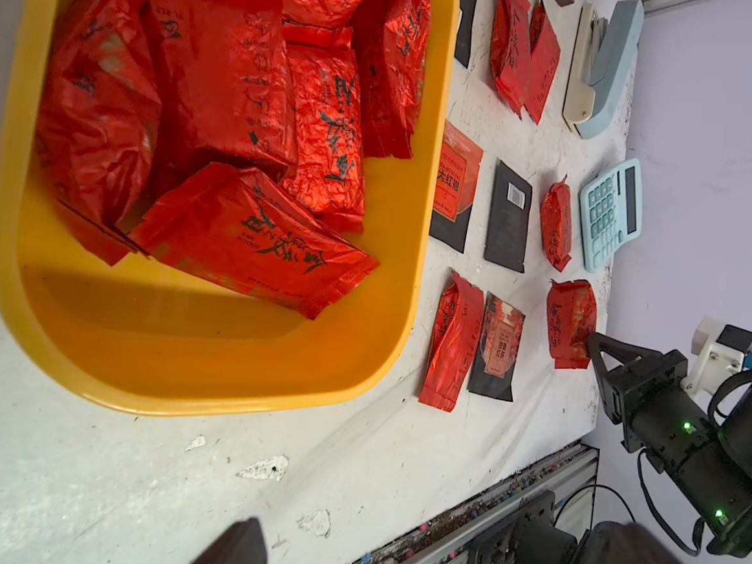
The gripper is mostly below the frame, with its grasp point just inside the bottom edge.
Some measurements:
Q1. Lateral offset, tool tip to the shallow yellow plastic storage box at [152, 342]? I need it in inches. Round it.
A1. Approximately 5 in to the left.

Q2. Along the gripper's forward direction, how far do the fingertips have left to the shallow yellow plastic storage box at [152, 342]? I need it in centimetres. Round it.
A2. 10 cm.

